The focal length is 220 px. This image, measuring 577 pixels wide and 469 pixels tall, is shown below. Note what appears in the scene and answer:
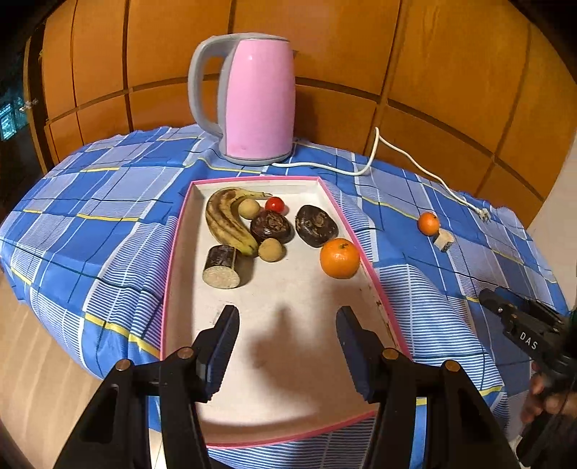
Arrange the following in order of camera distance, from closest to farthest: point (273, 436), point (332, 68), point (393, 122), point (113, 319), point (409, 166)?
point (273, 436) < point (113, 319) < point (332, 68) < point (393, 122) < point (409, 166)

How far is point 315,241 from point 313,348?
0.371 ft

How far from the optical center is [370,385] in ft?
0.211

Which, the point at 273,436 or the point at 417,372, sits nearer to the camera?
the point at 417,372

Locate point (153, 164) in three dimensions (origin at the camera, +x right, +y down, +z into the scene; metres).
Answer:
(-0.265, -0.173, 0.359)

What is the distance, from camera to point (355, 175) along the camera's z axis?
39.0 centimetres

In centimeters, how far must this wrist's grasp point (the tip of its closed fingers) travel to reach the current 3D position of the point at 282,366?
6.3

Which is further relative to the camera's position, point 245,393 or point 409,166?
point 409,166

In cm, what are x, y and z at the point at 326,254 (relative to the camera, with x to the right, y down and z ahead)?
(3.8, 0.3, 20.9)

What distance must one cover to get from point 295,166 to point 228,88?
0.181 metres

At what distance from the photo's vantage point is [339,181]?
362 millimetres

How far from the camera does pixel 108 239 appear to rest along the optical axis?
227mm

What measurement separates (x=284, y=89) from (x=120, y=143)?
522 millimetres

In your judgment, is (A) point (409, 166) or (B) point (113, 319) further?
(A) point (409, 166)

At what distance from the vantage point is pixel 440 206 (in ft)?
1.268

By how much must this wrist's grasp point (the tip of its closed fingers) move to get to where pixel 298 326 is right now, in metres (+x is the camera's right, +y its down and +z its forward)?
(0.011, 0.030, 0.055)

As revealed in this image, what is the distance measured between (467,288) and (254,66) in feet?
1.510

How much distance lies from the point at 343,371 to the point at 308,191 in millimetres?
243

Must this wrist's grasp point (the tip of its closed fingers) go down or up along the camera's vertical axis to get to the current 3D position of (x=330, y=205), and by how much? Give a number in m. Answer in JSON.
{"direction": "up", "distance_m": 0.094}

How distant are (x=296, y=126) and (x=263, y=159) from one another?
0.653ft

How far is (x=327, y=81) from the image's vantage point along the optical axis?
38.4 centimetres

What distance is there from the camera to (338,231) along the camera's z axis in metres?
0.257

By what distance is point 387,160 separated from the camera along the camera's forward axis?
491 mm

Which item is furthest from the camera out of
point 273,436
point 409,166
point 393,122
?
point 409,166

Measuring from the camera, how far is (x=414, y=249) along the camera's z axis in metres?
0.282

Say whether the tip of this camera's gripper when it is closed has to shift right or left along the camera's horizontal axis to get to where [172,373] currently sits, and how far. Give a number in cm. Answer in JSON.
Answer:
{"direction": "left", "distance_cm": 4.0}

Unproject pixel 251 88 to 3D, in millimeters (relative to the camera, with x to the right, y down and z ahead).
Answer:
(-53, -249, 269)
